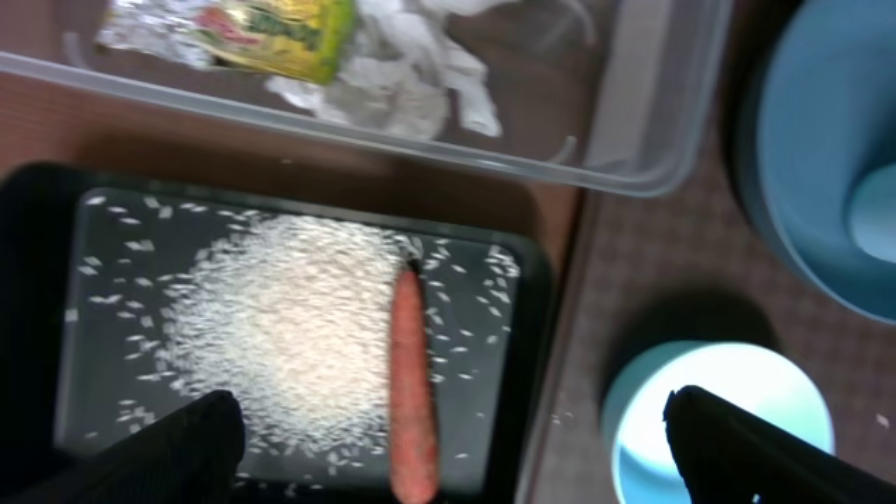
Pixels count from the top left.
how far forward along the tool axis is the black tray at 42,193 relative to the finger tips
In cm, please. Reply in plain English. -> 14.5 cm in the pointing direction.
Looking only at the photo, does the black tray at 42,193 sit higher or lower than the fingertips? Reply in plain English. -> In the photo, the black tray at 42,193 appears higher than the fingertips.
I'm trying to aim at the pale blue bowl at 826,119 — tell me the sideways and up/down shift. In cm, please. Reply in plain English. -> That's 22.8 cm to the right and 2.4 cm up.
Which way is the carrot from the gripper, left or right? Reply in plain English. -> Left, no doubt.
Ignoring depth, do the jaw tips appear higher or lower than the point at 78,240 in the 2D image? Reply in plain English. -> In the 2D image, the jaw tips appear lower than the point at 78,240.
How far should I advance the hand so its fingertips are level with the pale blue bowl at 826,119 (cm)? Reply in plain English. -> Roughly 21.1 cm ahead of the tips.
